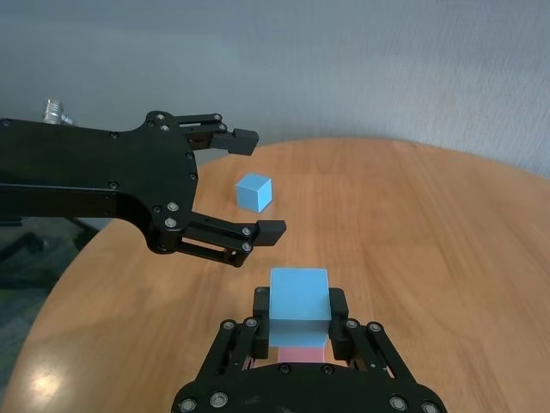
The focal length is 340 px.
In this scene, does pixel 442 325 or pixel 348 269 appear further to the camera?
pixel 348 269

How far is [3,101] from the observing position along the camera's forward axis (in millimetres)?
1022

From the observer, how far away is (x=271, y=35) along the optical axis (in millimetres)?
560

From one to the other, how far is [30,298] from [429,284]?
1485 millimetres

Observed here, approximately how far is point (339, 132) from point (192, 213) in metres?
0.453

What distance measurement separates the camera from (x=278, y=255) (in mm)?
333

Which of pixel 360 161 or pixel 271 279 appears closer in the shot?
pixel 271 279

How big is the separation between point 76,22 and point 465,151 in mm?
891

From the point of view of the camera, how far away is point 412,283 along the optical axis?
0.984 ft

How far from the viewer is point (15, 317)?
3.997 ft

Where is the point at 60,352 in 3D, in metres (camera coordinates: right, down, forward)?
(-0.163, 0.109, 0.255)

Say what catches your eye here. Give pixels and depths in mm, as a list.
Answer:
- pink block (302, 354): 185 mm
- carried block (299, 306): 162 mm

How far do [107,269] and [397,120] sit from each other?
445 mm

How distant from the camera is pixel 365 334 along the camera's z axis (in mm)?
144

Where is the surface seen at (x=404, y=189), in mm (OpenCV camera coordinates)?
(159, -23, 417)

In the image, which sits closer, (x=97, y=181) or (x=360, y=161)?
(x=97, y=181)

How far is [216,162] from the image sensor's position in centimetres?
48.7

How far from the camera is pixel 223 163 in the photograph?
0.482 m
